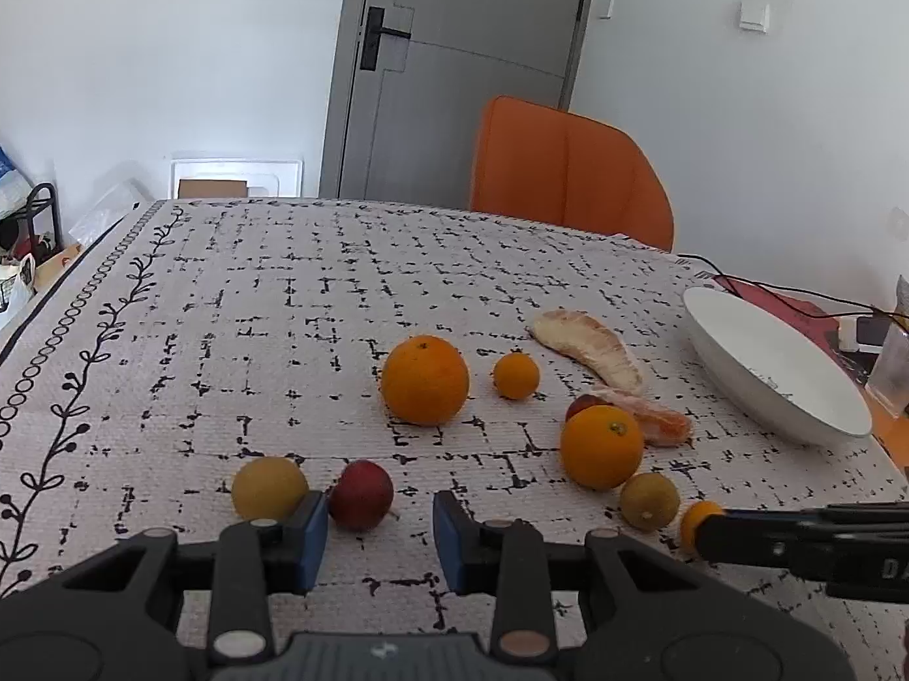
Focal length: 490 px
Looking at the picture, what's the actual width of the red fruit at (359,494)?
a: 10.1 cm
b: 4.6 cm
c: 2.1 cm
c
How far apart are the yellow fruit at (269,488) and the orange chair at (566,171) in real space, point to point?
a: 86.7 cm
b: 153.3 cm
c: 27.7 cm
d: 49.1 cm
a
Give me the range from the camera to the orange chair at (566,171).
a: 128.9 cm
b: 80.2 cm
b
